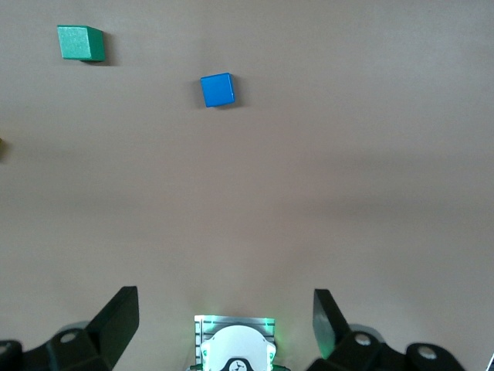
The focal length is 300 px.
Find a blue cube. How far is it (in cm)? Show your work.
Pixel: (218, 93)
Edges: (215, 75), (221, 105)
Apparent span = √((221 - 215)² + (105 - 75)²) = 31 px
Real span ≈ 5.0 cm
Distance from the camera = focal length × real span / apparent span = 300 × 5.0 / 31 = 48.4 cm
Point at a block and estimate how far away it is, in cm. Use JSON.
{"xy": [81, 42], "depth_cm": 47.7}
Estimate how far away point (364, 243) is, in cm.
65.6
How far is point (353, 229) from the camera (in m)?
0.645
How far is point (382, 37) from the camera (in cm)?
51.9
